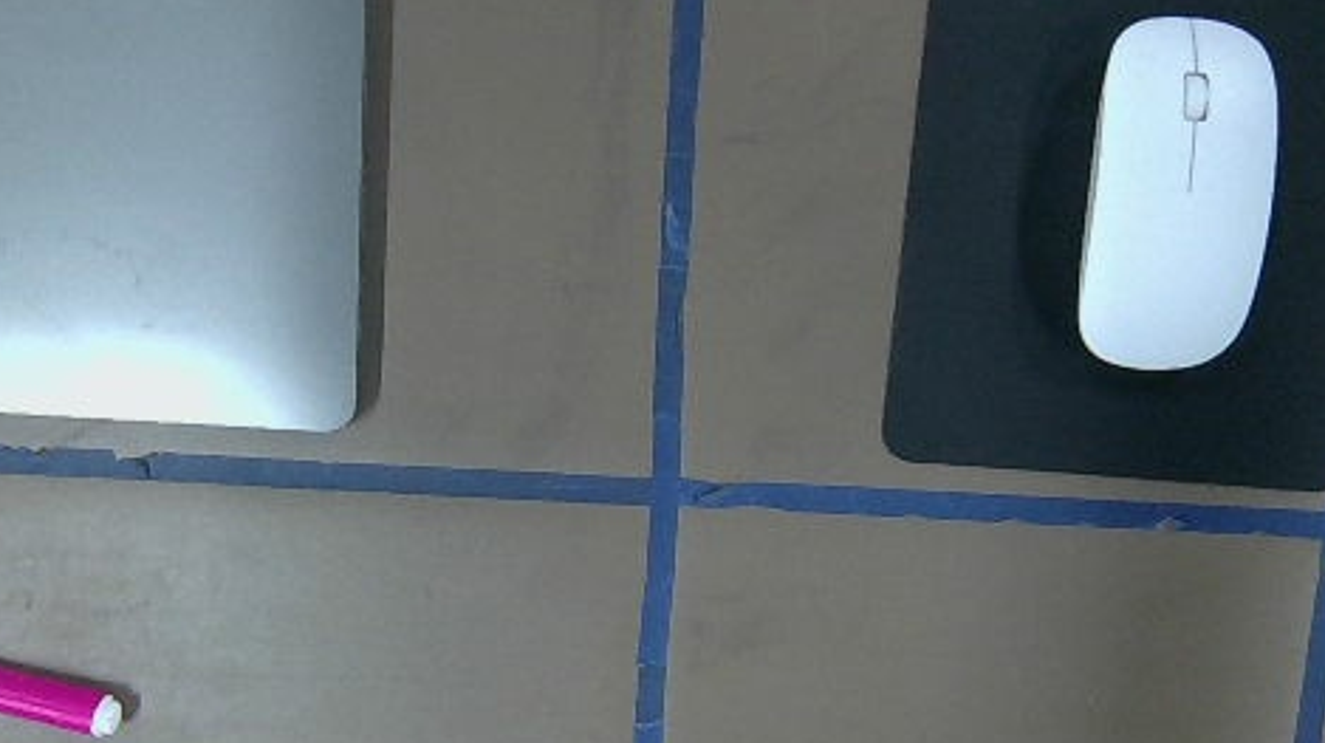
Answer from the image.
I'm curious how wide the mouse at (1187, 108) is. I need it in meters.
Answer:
0.059 meters
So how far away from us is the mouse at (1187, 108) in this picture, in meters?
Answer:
0.417 meters
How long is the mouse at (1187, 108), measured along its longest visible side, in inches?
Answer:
4.4 inches
